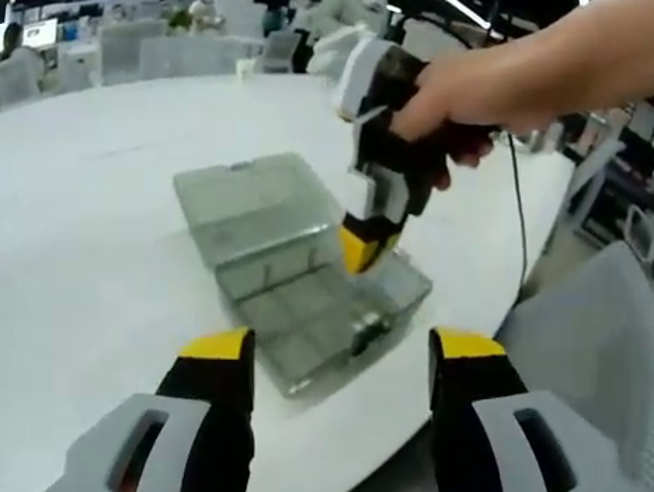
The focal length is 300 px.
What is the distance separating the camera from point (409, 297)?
11.43 inches

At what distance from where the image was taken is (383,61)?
17.1 cm

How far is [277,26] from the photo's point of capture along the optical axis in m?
3.008

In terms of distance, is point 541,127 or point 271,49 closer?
point 541,127

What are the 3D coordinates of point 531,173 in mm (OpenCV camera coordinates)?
(669, -214, 790)

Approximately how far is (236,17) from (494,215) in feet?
15.360

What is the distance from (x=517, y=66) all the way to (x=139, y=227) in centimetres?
39.5

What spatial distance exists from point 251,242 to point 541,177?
946mm

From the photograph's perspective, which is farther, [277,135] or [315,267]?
[277,135]

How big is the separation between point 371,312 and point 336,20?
1.440 metres

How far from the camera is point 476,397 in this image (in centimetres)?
6.9

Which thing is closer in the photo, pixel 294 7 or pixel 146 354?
pixel 146 354

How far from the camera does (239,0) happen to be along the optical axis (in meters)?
3.391

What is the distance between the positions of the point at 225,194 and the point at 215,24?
3606mm

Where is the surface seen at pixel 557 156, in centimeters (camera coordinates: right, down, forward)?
(122.9, -42.5, 118.3)

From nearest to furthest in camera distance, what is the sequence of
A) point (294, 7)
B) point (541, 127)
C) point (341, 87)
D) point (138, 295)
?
point (541, 127)
point (341, 87)
point (138, 295)
point (294, 7)

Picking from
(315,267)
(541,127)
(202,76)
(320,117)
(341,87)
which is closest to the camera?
(541,127)

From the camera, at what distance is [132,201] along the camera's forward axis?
13.48 inches

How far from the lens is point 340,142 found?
0.625 metres

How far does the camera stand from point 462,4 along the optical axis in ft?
10.809

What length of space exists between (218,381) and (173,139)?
0.548 m

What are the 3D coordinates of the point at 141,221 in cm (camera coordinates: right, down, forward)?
(-23.1, -2.3, 31.9)

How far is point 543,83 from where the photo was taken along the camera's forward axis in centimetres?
11.6
